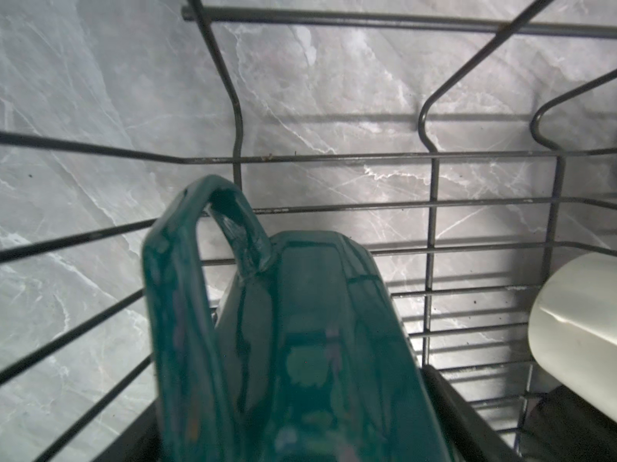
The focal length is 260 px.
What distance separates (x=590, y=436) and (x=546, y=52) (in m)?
0.220

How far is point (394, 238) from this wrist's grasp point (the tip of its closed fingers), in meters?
0.107

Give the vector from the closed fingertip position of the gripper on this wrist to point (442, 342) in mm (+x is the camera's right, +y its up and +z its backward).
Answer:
(99, -25, -94)

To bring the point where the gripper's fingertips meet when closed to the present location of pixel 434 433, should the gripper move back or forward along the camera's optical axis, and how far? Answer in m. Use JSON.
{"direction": "back", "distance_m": 0.032}

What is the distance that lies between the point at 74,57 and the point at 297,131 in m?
0.120

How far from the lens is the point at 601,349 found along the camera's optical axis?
0.124 m

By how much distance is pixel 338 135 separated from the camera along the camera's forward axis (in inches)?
6.15

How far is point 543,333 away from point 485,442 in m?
0.129

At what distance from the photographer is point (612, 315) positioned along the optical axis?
0.343 ft

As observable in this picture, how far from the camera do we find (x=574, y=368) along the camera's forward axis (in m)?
0.137

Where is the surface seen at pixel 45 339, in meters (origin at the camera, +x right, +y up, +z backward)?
(-0.160, -0.062, -0.157)

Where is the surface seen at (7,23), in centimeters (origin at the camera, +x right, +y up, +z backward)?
(-15.0, 9.7, -13.1)

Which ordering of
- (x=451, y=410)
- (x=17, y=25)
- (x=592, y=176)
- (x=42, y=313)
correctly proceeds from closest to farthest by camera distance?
(x=451, y=410) → (x=17, y=25) → (x=42, y=313) → (x=592, y=176)

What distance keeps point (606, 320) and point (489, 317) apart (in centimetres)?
8.8

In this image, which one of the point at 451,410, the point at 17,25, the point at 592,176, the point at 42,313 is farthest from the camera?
the point at 592,176

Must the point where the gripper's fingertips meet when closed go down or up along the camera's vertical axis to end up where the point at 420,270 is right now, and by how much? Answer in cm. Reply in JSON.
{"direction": "up", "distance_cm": 2.6}

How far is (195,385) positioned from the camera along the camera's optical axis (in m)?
0.052

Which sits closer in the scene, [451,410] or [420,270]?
[451,410]

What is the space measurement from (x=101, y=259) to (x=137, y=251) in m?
0.020

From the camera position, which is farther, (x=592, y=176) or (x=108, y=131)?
(x=592, y=176)

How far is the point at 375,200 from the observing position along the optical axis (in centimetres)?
16.5

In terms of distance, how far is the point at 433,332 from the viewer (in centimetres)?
18.5

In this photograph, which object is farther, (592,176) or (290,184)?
(592,176)

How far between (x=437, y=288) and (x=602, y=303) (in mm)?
80

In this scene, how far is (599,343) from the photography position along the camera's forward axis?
0.125 metres

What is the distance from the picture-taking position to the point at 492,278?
0.184 metres

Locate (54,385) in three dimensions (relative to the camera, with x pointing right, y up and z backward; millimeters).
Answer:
(-160, -91, -162)
